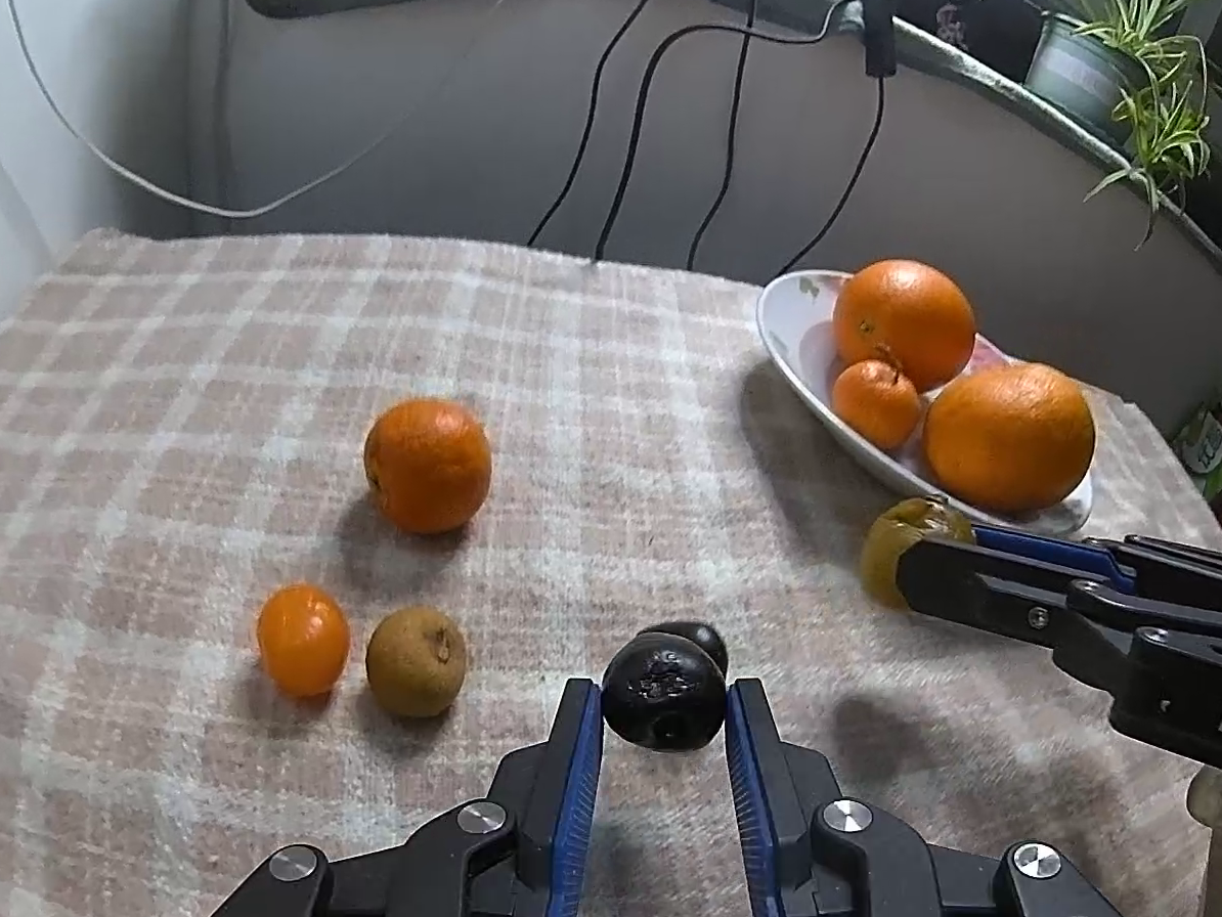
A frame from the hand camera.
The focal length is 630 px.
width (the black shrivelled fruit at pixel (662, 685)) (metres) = 0.024
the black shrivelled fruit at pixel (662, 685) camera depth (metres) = 0.116
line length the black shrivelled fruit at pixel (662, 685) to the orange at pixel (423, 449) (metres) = 0.091
